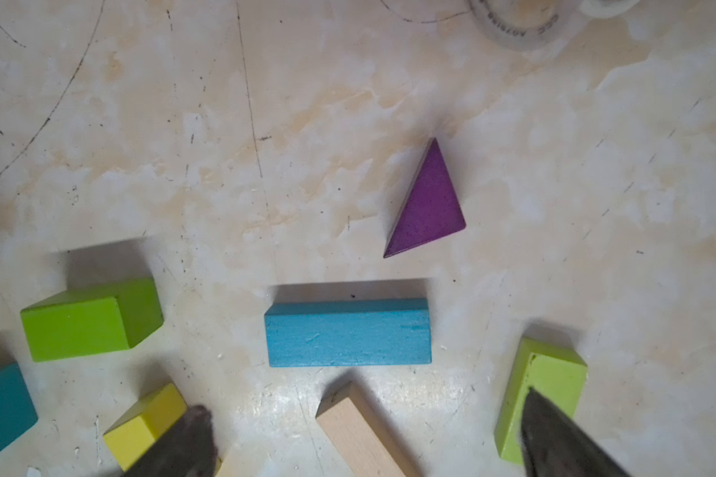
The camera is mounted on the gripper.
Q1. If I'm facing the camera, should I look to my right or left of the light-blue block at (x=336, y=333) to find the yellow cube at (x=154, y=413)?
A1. right

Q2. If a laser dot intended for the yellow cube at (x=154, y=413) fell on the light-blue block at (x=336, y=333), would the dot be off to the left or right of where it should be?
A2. right

